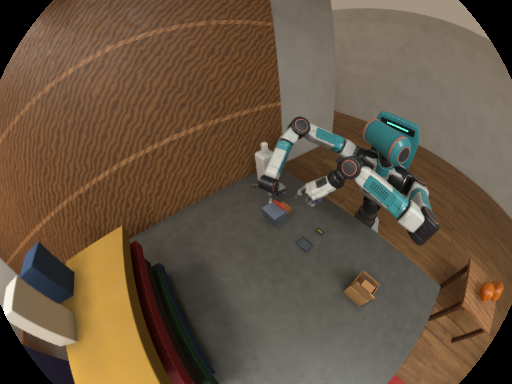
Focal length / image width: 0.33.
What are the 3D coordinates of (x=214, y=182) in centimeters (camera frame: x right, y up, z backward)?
(-26.2, 6.0, -104.1)

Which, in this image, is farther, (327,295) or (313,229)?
(313,229)

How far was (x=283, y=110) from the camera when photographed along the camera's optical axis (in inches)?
79.59

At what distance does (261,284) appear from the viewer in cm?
61.6

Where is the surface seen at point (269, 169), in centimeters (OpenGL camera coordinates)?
(6.0, 10.1, -74.7)

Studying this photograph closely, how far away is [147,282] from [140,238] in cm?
56.5

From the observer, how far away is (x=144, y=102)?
56.8 centimetres

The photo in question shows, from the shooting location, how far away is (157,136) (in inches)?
27.25

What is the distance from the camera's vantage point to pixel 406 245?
1225 millimetres

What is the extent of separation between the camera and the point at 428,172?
2008mm

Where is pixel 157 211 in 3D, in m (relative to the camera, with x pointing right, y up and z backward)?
(-0.591, -0.117, -0.888)

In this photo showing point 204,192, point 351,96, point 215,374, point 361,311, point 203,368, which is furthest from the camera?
point 351,96

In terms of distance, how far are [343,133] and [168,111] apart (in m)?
3.67

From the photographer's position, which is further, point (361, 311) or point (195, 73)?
point (195, 73)

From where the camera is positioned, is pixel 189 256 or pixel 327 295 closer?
pixel 327 295

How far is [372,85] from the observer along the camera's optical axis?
3.17m

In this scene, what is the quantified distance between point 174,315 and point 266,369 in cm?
37.6

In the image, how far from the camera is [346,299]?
505 mm

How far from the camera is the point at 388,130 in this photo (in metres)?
0.51

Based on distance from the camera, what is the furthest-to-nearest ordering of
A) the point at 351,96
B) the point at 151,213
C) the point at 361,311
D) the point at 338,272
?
the point at 351,96 → the point at 151,213 → the point at 338,272 → the point at 361,311

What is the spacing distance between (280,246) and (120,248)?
0.65m

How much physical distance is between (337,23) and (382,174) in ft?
17.94

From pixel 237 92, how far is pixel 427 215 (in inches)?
39.11
